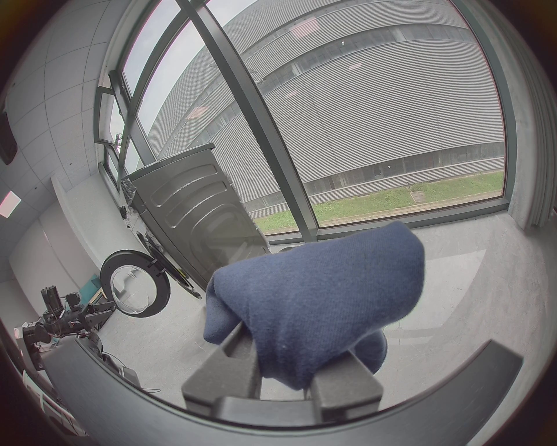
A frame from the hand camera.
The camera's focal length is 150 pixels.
Query: How far does the spot at pixel column 365, row 106 lie from the point of view of this shot?
[A] 115.2 centimeters [B] 57.5 centimeters
Result: [B]
Query: What depth would a depth sensor at the camera report for the spot at pixel column 331, row 217?
[A] 47.4 centimeters [B] 226.2 centimeters [C] 103.6 centimeters [D] 21.7 centimeters
Result: [C]
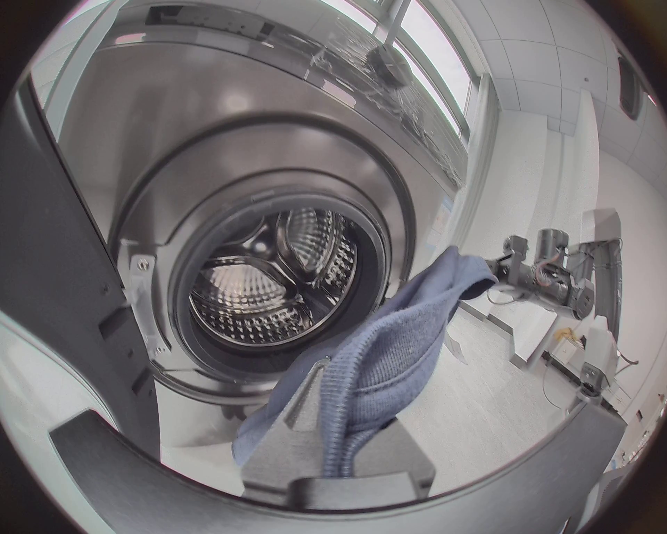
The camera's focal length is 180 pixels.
Query: How far does the spot at pixel column 205, row 171 lie from the point of view of this shot?
[A] 5.5 centimeters [B] 26.5 centimeters [C] 58.4 centimeters [D] 12.1 centimeters
Result: [D]
Query: What depth would a depth sensor at the camera report for the spot at pixel column 245, row 356?
[A] 13.9 centimeters [B] 124.1 centimeters [C] 28.8 centimeters [D] 59.8 centimeters
Result: [C]
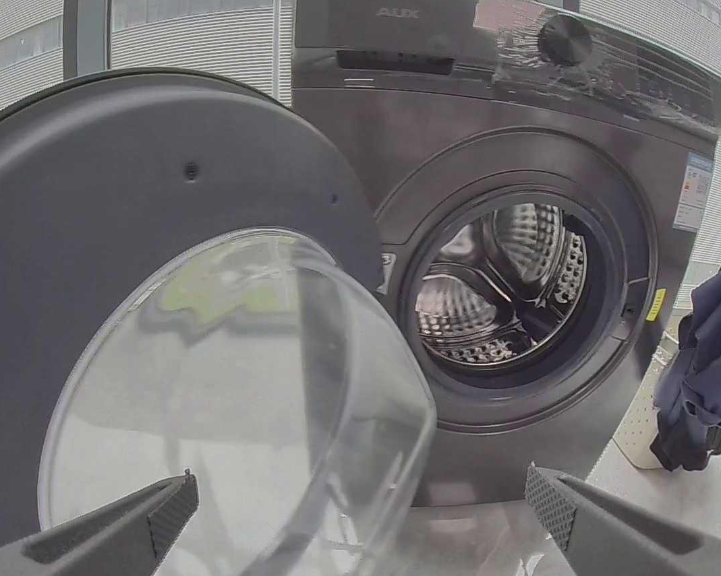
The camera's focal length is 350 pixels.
Query: How far does the spot at pixel column 216, row 193 lie from the point of view of this shot?
[A] 15.8 centimeters [B] 9.0 centimeters
Result: [A]
Query: What depth would a depth sensor at the camera report for the spot at pixel column 364, row 75?
[A] 15.8 centimeters [B] 71.0 centimeters [C] 33.5 centimeters
Result: [C]
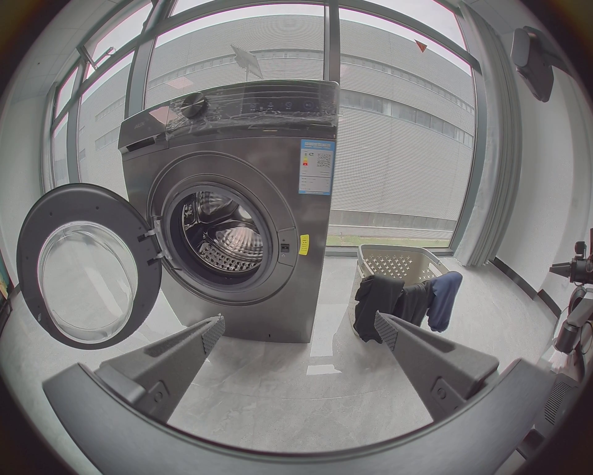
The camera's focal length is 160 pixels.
Query: How far does the spot at pixel column 366, row 175 lie from the point of view of this shot?
[A] 51.6 centimeters [B] 106.0 centimeters
Result: [B]
Query: What depth would a depth sensor at the camera report for the spot at pixel column 442, row 214?
[A] 57.5 centimeters [B] 28.0 centimeters [C] 13.6 centimeters [D] 118.3 centimeters
Result: [D]
